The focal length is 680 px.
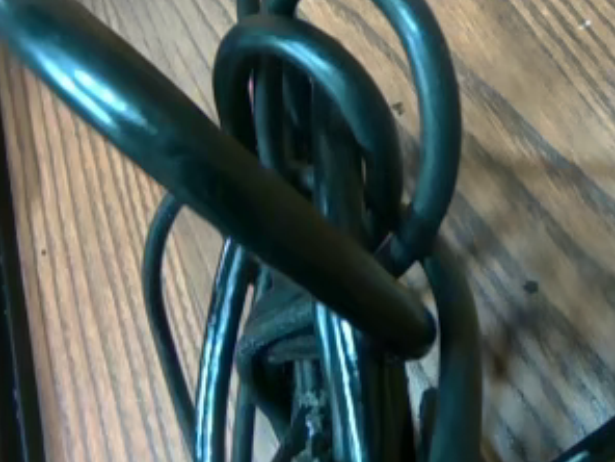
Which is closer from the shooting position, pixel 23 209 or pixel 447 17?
pixel 447 17

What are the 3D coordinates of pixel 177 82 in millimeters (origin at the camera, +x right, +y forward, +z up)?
(-42, 230, 50)

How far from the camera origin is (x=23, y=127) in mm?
307

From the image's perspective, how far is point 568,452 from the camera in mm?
118

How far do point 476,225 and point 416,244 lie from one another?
2.42 inches

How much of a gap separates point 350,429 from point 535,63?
9.5cm

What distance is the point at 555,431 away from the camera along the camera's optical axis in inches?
4.84

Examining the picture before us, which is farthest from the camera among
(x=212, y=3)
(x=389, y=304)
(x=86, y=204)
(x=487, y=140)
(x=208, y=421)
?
(x=86, y=204)

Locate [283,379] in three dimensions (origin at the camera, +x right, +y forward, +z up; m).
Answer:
(-0.003, 0.102, -0.021)

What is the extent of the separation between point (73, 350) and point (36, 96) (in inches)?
4.76

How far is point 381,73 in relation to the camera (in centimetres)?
16.7

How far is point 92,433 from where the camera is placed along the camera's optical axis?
0.745ft

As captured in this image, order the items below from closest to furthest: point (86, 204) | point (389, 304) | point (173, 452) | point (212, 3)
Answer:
point (389, 304), point (173, 452), point (212, 3), point (86, 204)

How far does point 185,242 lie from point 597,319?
128 mm

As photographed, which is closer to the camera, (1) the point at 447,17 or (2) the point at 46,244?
(1) the point at 447,17

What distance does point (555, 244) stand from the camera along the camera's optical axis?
0.13 metres

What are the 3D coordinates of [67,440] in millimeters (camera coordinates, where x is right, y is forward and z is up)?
(-76, 237, -67)

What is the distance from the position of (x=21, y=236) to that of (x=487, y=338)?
21.5 cm

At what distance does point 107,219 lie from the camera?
0.805ft

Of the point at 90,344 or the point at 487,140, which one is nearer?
the point at 487,140

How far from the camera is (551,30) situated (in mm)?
136

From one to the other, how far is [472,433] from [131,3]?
0.23m

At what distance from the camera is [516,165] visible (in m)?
0.14
